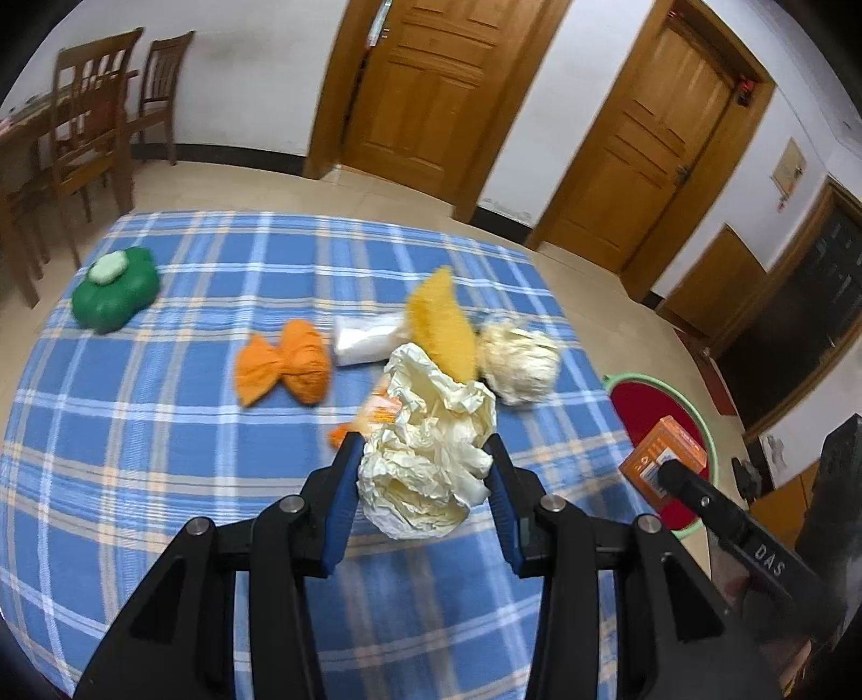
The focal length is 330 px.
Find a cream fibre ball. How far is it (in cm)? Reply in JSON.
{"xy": [520, 358], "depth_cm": 23.0}
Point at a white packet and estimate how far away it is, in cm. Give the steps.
Location: (364, 337)
Edges: (366, 317), (370, 362)
Span in the image = sqrt((370 - 366)^2 + (362 - 317)^2) = 45 px
Physical span: about 3.3 cm
Distance from the camera = focal length * physical span / span in the image = 330 * 3.3 / 45 = 24.2 cm
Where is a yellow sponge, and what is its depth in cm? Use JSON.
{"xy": [439, 318], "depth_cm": 22.1}
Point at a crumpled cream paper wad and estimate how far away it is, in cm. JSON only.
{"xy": [426, 463], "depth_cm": 10.6}
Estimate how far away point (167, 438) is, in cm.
15.7
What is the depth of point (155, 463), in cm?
14.4
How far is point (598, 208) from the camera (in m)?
1.78
